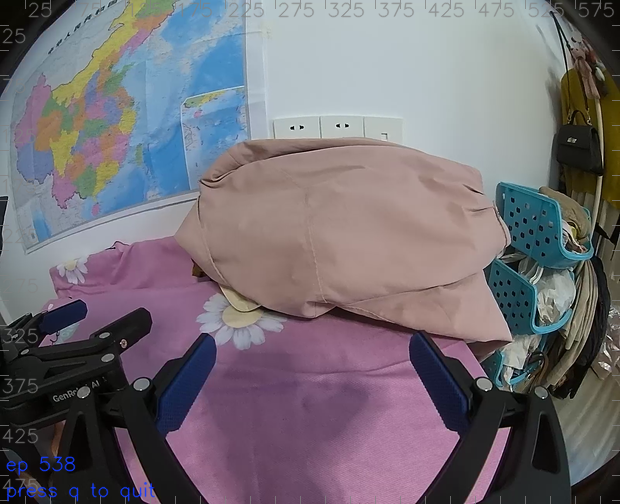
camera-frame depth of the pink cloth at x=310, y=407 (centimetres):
19.1
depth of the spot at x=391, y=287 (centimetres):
26.3
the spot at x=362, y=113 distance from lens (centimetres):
39.1
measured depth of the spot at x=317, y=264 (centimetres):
28.9
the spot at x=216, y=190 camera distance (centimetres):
36.5
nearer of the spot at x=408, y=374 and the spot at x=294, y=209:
spot at x=408, y=374
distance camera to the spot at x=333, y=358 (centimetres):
23.3
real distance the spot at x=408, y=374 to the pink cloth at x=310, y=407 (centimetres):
10.4
